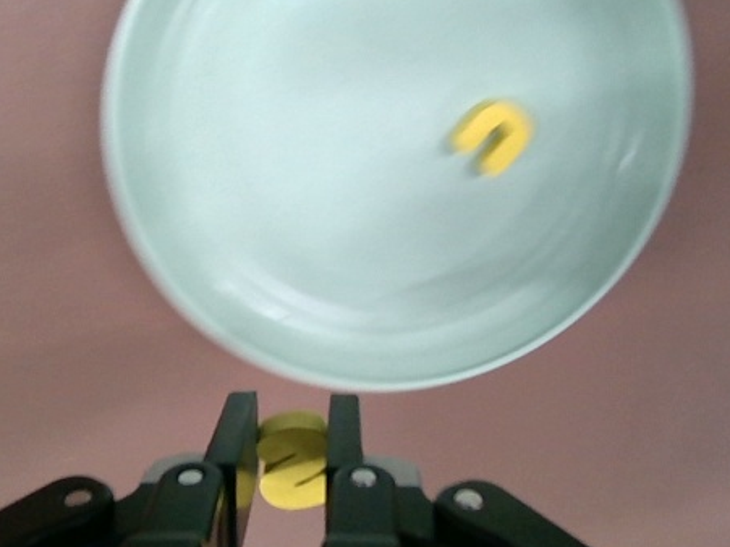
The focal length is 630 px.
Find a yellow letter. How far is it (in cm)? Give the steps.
Position in the image: (288, 463)
Endpoints: (292, 411), (292, 510)
Size in pixels = 510 - 411 = 99 px
Real size ≈ 2.5 cm
Distance from the camera = focal length × real size / size in pixels = 630 × 2.5 / 99 = 15.9 cm
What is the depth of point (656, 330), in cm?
27.7
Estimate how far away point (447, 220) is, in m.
0.247
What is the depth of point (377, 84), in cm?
22.7
